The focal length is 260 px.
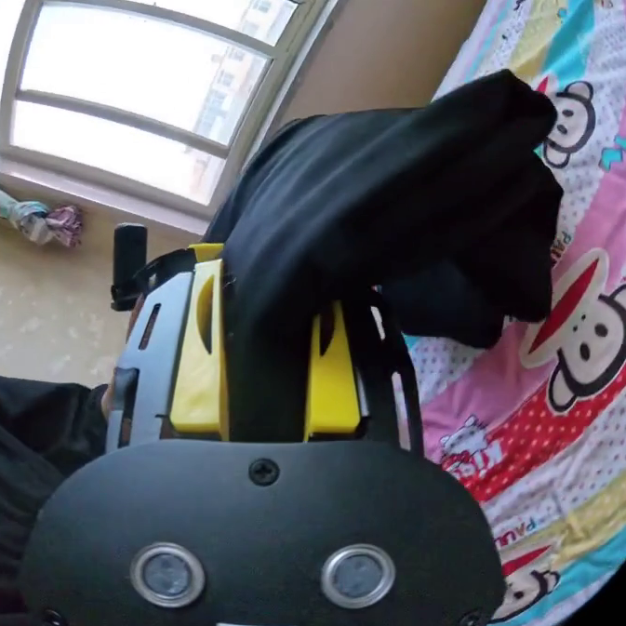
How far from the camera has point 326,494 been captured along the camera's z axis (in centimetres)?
4.7

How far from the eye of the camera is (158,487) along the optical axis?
0.041 metres

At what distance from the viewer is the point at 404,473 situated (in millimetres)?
52

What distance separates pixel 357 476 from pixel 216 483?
2.9cm

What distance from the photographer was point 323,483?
0.049 m

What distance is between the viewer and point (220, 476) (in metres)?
0.046

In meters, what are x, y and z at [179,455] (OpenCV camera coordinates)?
(-0.027, 0.032, 0.047)

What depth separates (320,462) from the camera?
5.2 centimetres

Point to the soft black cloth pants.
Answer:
(412,188)

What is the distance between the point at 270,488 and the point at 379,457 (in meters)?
0.024

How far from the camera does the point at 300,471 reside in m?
0.050

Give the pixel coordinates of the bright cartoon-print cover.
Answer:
[607,206]

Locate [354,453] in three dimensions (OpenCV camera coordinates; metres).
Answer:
(0.010, 0.031, 0.054)

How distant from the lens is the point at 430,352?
501 millimetres

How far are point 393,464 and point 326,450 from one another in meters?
0.016
